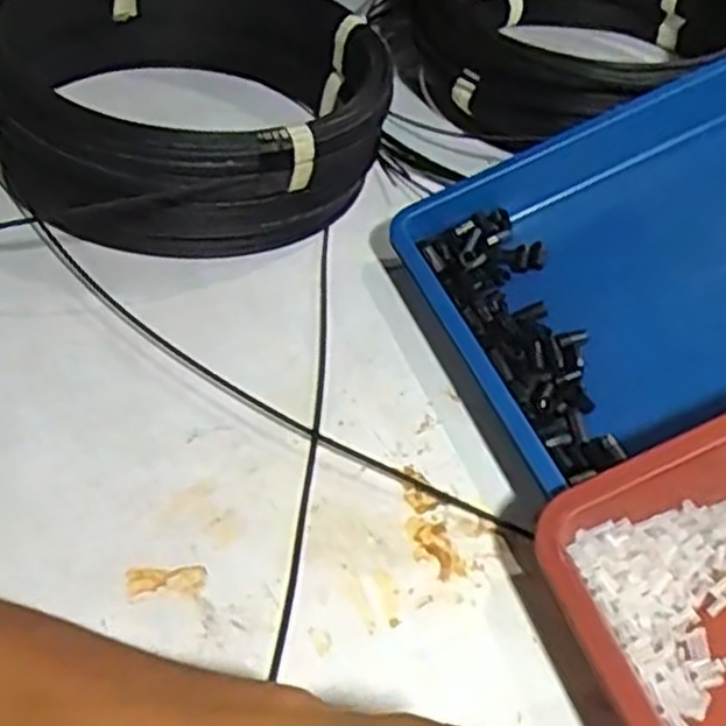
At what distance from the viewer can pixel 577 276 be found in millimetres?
516

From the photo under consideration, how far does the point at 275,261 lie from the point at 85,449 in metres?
0.180

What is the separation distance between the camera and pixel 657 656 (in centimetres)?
37.9

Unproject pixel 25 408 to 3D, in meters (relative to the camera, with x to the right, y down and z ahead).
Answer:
(-0.169, 0.023, 0.431)

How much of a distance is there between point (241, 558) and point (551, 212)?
0.308 m

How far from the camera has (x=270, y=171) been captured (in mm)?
495

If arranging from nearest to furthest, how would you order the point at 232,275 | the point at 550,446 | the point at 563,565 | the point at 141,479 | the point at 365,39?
the point at 563,565 < the point at 141,479 < the point at 550,446 < the point at 232,275 < the point at 365,39

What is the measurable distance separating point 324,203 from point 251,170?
0.065 m

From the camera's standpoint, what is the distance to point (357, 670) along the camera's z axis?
14.57 inches

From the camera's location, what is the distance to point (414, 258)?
52.4 centimetres

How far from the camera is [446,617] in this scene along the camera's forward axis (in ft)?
1.280

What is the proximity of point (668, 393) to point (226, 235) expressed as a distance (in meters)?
0.269

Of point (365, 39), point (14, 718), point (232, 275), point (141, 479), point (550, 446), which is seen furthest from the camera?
point (365, 39)

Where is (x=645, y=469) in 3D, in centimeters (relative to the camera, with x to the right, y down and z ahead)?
(12.4, 4.6, 38.6)

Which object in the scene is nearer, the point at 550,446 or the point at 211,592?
the point at 211,592

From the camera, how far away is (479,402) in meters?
0.478

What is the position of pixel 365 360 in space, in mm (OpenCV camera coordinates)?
(1, -1, 492)

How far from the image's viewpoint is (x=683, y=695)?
37.2cm

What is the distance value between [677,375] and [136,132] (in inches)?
12.54

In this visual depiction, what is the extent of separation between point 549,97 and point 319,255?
231 millimetres

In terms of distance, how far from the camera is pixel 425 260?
0.525m

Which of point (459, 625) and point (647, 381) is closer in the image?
point (459, 625)

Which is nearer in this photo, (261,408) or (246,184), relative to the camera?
(261,408)
